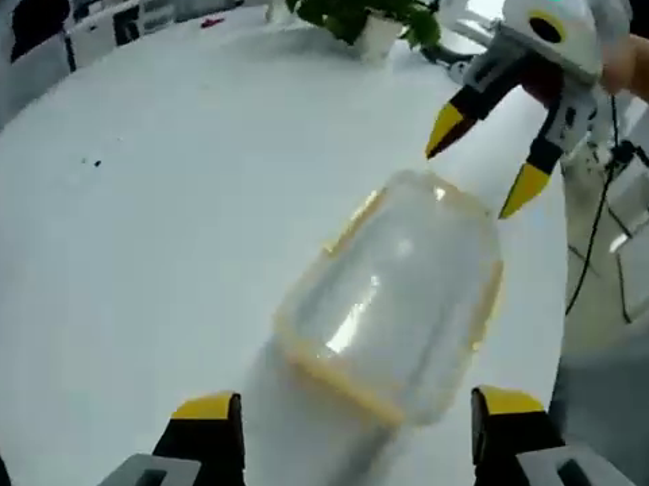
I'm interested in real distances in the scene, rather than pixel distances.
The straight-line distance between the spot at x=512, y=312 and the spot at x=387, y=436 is 7.3 in.
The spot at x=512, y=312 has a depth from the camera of 9.8 in.
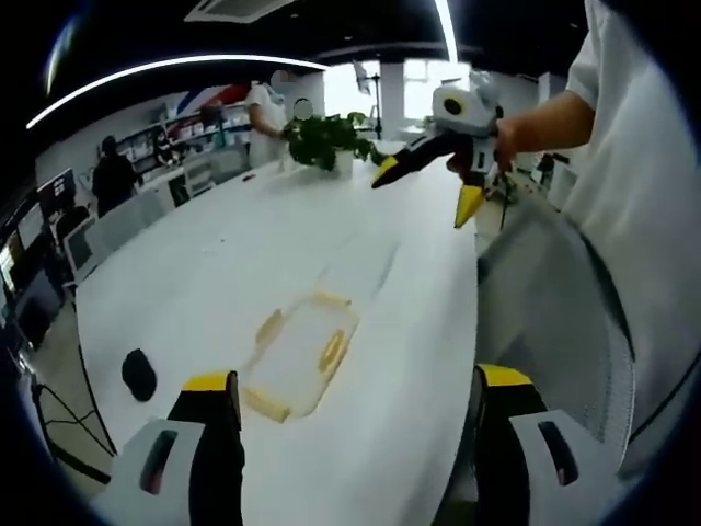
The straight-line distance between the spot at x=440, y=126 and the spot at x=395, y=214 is 14.1 in.
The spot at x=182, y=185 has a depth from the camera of 84.3 in.
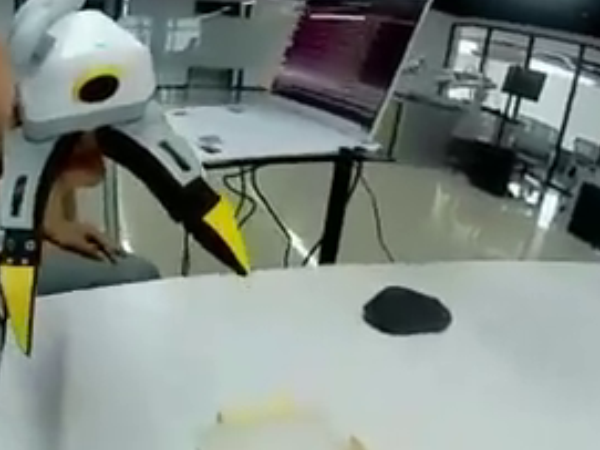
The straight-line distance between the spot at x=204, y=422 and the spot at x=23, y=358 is 7.8 in.
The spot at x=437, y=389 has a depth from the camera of 16.2 in.
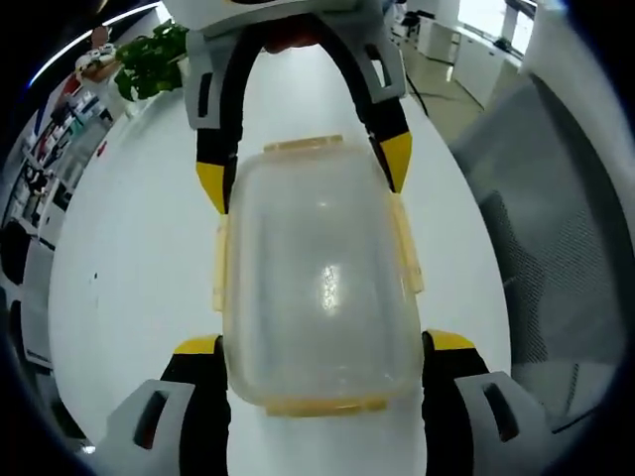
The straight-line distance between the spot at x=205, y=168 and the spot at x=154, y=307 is 7.3 in.
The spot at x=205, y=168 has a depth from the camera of 4.6 in.
